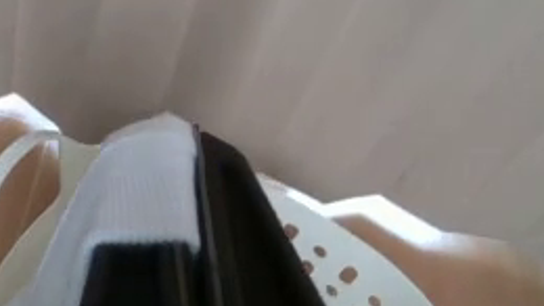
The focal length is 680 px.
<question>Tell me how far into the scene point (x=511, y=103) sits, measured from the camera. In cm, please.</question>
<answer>I'd say 93.4 cm.</answer>
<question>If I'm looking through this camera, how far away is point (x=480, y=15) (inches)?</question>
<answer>Depth: 32.7 in.</answer>
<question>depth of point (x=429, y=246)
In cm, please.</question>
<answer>The depth is 114.8 cm.</answer>
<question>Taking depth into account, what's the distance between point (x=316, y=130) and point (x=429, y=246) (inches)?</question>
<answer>Around 12.0 in.</answer>
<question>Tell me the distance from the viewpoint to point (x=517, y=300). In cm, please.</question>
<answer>About 113.7 cm.</answer>
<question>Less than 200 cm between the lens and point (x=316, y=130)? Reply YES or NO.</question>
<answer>YES.</answer>
